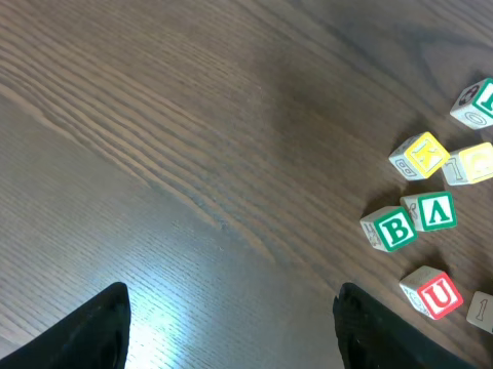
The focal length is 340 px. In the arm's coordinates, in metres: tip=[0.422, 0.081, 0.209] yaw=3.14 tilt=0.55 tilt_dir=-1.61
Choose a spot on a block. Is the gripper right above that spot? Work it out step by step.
Block: at (388, 229)
Going straight down, the gripper lands at: (224, 241)
Offset right in the image ≈ 0.139 m
Offset up in the image ≈ 0.014 m
Image right, in the arm's axes = (cos(yaw), sin(yaw)) = (cos(3.14), sin(3.14)) = (-1.000, 0.002)
Image up, in the arm's axes = (-sin(yaw), cos(yaw)) = (-0.002, -1.000)
Move = offset right * image right + offset up * image up = 0.139 * (-1.000, 0.002) + 0.014 * (-0.002, -1.000) = (-0.139, -0.014) m
Target = tip + move = (0.422, 0.081) + (-0.139, -0.014) = (0.283, 0.067) m
Distance to move = sqrt((-0.139)^2 + (-0.014)^2) = 0.140 m
Lined up (within 0.02 m)? 0.140 >= 0.02, so no
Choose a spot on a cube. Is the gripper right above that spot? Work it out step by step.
Cube: at (485, 103)
Going straight down, the gripper lands at: (224, 241)
Offset right in the image ≈ 0.225 m
Offset up in the image ≈ 0.123 m
Image right, in the arm's axes = (cos(yaw), sin(yaw)) = (cos(3.14), sin(3.14)) = (-1.000, 0.002)
Image up, in the arm's axes = (-sin(yaw), cos(yaw)) = (-0.002, -1.000)
Move = offset right * image right + offset up * image up = 0.225 * (-1.000, 0.002) + 0.123 * (-0.002, -1.000) = (-0.225, -0.123) m
Target = tip + move = (0.422, 0.081) + (-0.225, -0.123) = (0.197, -0.042) m
Distance to move = sqrt((-0.225)^2 + (-0.123)^2) = 0.256 m
Lined up (within 0.02 m)? 0.256 >= 0.02, so no
